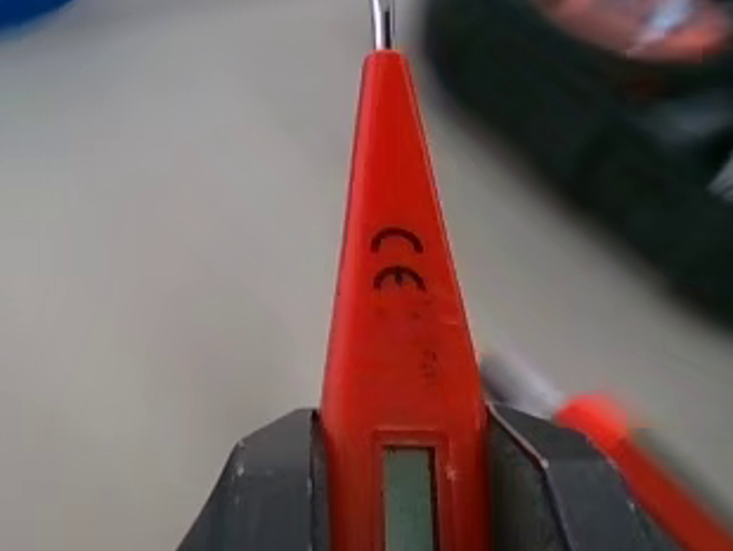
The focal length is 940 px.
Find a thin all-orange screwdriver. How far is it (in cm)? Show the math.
Position in the image: (391, 379)
Endpoints: (328, 457), (484, 453)
Apparent size = sqrt((484 - 328)**2 + (457 - 453)**2) = 156 px
True size ~ 1.5 cm
Depth = focal length * true size / apparent size = 940 * 1.5 / 156 = 9.0 cm
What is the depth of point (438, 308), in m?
0.094
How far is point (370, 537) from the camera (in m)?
0.082
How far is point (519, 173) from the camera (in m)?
0.224
